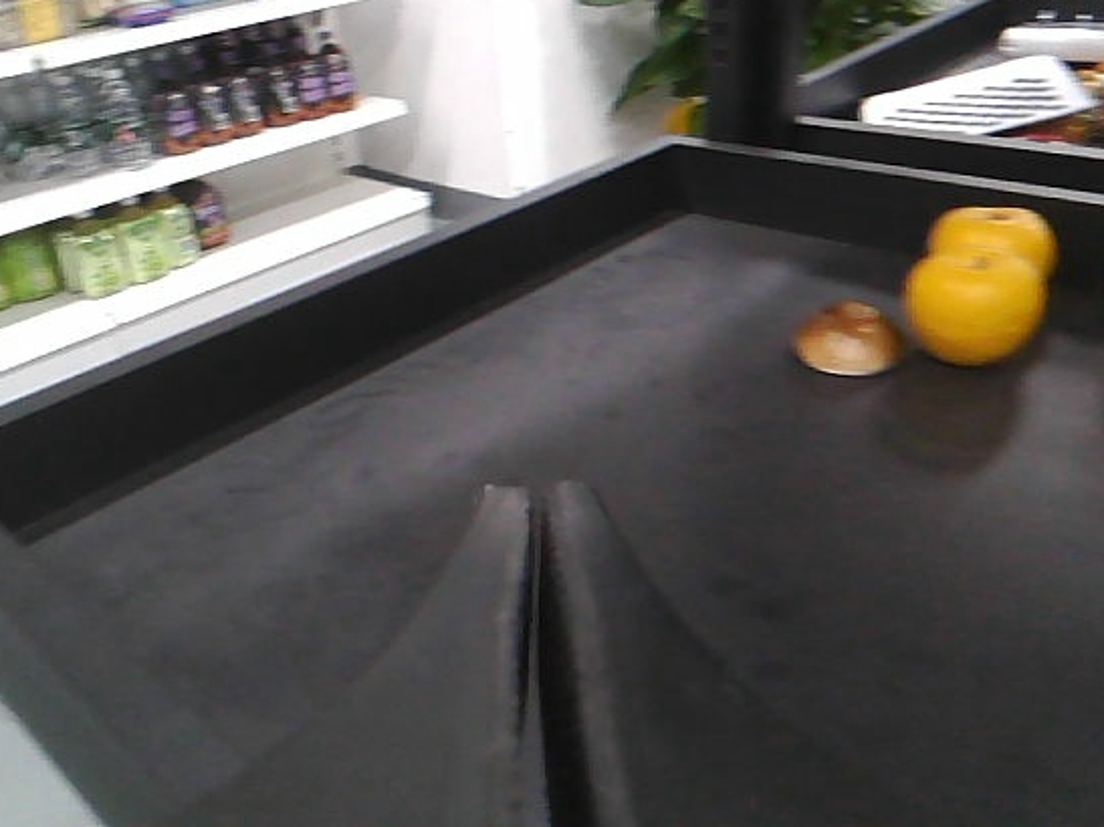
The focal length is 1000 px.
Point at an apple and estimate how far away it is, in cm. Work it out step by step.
Pixel: (975, 301)
Endpoints: (975, 249), (975, 364)
Size in pixels = 364 - 249 = 115 px
True size: about 7.8 cm
Distance from the camera = focal length * true size / size in pixels = 1000 * 7.8 / 115 = 67.8 cm
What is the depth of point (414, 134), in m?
2.893
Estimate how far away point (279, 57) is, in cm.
246.9
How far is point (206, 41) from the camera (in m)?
2.363
